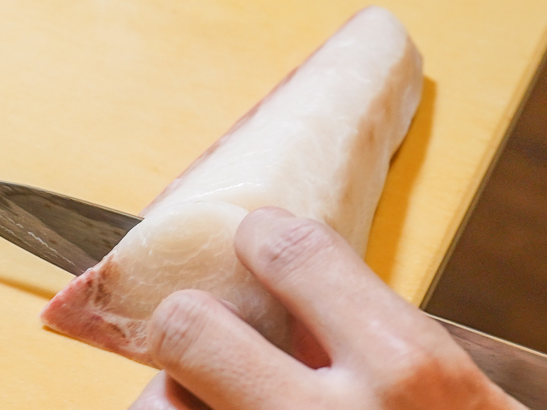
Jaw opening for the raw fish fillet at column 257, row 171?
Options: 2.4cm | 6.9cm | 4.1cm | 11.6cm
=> 6.9cm
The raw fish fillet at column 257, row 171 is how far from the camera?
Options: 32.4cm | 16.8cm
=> 32.4cm
